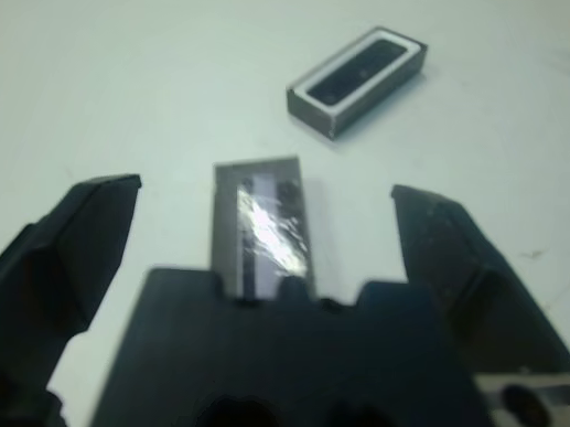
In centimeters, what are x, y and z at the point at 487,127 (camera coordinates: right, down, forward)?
(14.0, -5.9, 23.0)

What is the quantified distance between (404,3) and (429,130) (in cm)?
17.0

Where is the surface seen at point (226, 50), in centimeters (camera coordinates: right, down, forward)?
(-5.6, -15.6, 30.8)

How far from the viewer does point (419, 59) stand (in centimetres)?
25.4

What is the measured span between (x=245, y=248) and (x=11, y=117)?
0.918 feet

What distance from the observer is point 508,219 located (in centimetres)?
19.4

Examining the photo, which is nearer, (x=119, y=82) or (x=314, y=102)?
(x=314, y=102)

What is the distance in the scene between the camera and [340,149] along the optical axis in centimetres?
23.1

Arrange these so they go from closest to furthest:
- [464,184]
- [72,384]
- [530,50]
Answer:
1. [72,384]
2. [464,184]
3. [530,50]

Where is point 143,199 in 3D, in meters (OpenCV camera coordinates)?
(-0.098, -0.010, 0.222)

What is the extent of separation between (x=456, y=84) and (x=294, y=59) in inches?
5.26

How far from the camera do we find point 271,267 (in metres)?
0.158

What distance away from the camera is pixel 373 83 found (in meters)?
0.233

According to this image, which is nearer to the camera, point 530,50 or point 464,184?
point 464,184

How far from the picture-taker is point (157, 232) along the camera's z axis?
207 millimetres

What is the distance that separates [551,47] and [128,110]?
0.354 metres

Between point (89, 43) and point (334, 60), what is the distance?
0.269 meters

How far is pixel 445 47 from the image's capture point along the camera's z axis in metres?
0.279

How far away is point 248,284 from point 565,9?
1.229ft

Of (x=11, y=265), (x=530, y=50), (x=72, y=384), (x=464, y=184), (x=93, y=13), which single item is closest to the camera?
(x=11, y=265)

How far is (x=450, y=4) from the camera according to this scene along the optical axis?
1.026 ft

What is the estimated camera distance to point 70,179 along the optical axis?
0.777 feet

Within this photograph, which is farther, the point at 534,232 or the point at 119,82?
the point at 119,82
